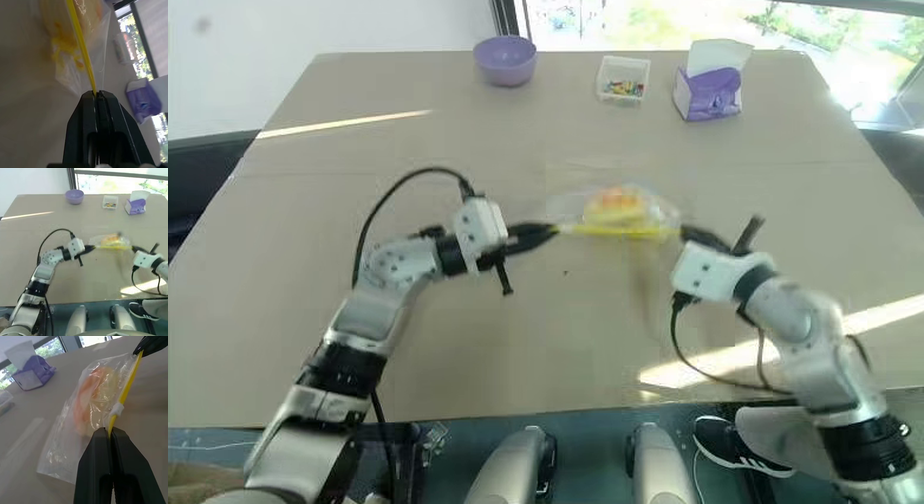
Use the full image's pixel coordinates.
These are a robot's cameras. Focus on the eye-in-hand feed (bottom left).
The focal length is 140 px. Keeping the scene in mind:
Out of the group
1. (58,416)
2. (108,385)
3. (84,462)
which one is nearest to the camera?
(84,462)

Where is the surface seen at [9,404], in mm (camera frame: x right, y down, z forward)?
(-216, -44, 419)

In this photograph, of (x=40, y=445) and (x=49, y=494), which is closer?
(x=49, y=494)

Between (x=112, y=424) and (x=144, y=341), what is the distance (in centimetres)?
15.7

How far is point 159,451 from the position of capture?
0.139m

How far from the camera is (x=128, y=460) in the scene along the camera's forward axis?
6.2 centimetres

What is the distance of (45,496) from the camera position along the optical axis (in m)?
0.153

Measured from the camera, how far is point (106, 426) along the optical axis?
0.284 ft

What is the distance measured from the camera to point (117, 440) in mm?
73

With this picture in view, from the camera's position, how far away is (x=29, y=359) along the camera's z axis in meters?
0.459

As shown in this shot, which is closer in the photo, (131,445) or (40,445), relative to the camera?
(131,445)

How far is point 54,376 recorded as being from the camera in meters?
0.488

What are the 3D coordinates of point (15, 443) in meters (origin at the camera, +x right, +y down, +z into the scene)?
(-0.125, 0.043, 0.264)

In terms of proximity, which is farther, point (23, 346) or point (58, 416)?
point (23, 346)

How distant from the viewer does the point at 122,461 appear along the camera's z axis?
0.061 metres

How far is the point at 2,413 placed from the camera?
1.333ft

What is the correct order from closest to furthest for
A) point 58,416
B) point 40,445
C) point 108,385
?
point 108,385 < point 40,445 < point 58,416

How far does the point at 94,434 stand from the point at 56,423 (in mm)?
184

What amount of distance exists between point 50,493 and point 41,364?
41.8 centimetres

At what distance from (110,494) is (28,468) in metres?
0.166

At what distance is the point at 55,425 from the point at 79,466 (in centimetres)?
19.0

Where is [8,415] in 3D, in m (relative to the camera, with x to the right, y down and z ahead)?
(-0.202, -0.010, 0.385)
